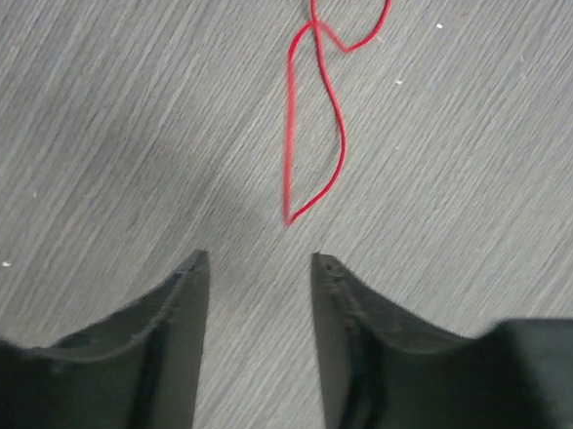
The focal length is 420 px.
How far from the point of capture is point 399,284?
0.232m

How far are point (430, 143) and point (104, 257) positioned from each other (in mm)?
175

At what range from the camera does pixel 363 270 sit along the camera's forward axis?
0.227 metres

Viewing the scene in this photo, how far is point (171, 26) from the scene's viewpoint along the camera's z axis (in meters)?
0.190

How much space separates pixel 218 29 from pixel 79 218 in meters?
0.110

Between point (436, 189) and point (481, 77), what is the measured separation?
6.2cm

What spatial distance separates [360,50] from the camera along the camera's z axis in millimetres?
207

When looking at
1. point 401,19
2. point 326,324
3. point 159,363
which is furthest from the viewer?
point 401,19

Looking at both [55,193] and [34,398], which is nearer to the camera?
[34,398]

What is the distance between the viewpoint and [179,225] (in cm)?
20.6

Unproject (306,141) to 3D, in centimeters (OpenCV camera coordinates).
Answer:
(1.0, -3.6, 21.0)

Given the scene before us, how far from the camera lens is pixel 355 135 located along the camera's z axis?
0.214 metres

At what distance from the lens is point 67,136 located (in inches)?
7.46

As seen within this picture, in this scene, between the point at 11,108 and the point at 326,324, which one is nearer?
the point at 326,324

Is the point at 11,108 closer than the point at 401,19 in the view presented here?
Yes

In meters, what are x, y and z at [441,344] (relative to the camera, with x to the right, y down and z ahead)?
(0.026, 0.022, 0.071)

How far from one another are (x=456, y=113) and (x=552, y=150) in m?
0.062

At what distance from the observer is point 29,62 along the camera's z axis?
7.15 inches

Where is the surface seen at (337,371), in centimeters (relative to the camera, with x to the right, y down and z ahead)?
(1.1, 3.4, 9.2)

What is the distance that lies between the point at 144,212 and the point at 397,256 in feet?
0.438

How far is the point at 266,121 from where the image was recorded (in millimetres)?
205

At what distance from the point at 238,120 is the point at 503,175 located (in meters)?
0.147

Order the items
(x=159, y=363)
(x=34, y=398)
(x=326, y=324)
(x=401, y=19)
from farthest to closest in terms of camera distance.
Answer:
(x=401, y=19) → (x=326, y=324) → (x=159, y=363) → (x=34, y=398)
